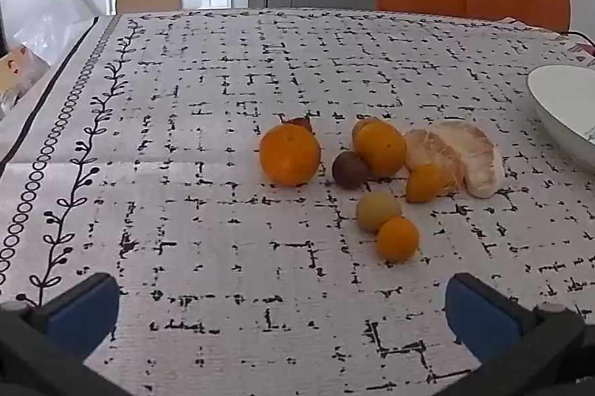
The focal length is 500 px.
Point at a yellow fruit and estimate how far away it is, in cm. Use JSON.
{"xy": [398, 236], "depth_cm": 27.8}
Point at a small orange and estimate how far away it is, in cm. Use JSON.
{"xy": [288, 146], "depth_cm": 32.4}
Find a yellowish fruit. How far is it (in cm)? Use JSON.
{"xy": [428, 179], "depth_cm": 32.5}
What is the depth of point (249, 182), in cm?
34.0
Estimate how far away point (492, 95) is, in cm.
47.5
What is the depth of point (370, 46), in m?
0.552
